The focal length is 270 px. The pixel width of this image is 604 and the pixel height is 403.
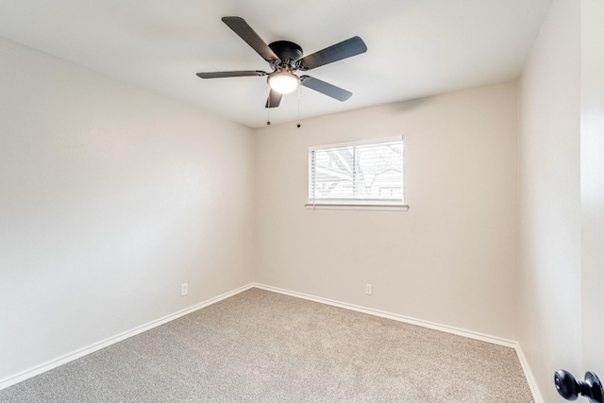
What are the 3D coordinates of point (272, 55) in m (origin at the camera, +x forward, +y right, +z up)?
(1.61, -0.18, 0.89)

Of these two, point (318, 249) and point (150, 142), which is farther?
point (318, 249)

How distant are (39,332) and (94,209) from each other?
954 mm

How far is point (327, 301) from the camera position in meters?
3.29

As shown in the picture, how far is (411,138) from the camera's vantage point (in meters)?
2.76

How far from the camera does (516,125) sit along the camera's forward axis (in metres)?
2.29

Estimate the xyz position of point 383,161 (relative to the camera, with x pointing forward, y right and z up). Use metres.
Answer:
(2.98, 0.92, 0.44)

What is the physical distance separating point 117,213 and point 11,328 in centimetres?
101

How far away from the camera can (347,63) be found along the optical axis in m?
2.07

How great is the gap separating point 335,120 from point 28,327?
3317 millimetres

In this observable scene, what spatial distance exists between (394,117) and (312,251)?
185cm

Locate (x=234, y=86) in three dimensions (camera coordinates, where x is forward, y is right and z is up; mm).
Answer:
(2477, -629, 1074)

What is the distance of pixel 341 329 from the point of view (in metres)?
2.61

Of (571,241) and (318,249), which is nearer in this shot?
(571,241)

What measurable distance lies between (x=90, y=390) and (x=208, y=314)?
1225 mm

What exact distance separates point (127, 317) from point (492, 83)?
3.93 meters

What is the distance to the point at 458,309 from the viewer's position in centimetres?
255

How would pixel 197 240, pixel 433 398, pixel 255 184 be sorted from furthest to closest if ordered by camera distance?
pixel 255 184
pixel 197 240
pixel 433 398

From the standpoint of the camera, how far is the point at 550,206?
1468mm

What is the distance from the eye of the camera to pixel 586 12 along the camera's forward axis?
62 centimetres

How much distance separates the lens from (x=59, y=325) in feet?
6.70

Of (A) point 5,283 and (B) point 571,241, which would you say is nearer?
(B) point 571,241

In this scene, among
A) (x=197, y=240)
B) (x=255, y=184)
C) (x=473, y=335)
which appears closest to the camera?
(x=473, y=335)
